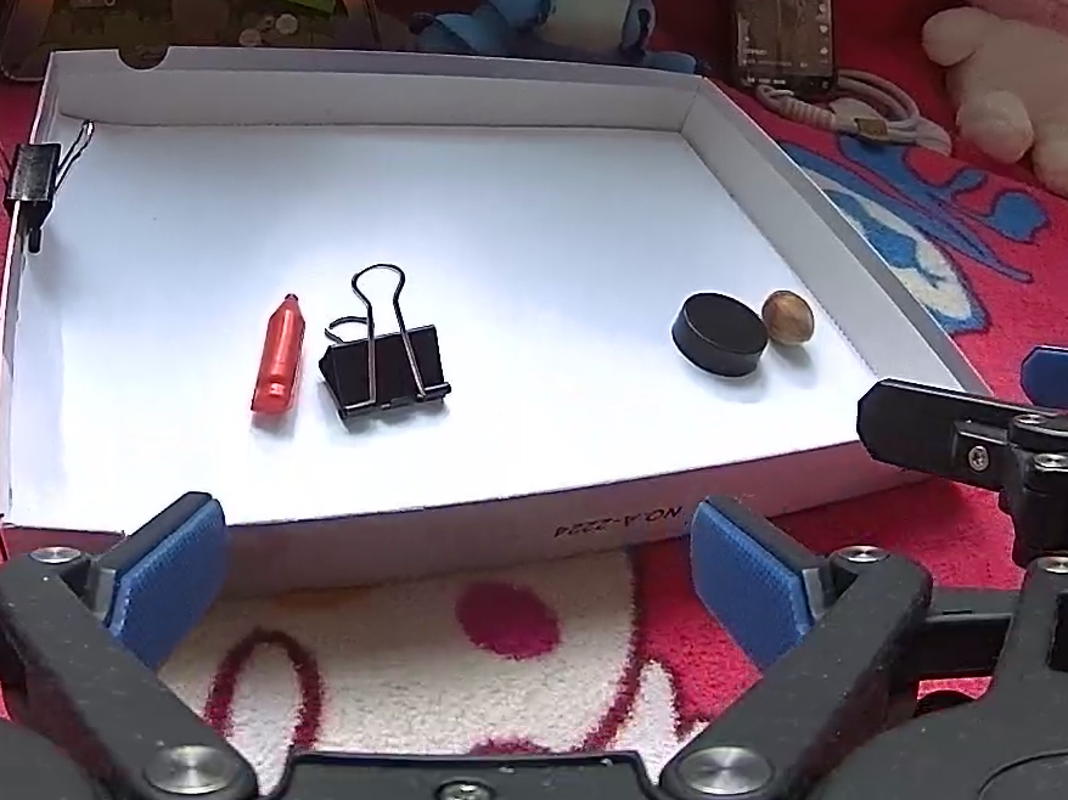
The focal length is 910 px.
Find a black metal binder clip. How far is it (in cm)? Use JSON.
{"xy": [371, 373], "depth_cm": 25.2}
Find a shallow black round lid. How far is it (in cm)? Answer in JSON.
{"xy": [723, 336], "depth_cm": 30.3}
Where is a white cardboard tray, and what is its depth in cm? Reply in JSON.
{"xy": [554, 209], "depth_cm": 36.0}
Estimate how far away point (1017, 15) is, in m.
0.514
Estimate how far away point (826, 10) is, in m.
0.527
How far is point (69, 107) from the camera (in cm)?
33.5
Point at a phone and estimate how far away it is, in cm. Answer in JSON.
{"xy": [783, 0], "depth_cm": 51.9}
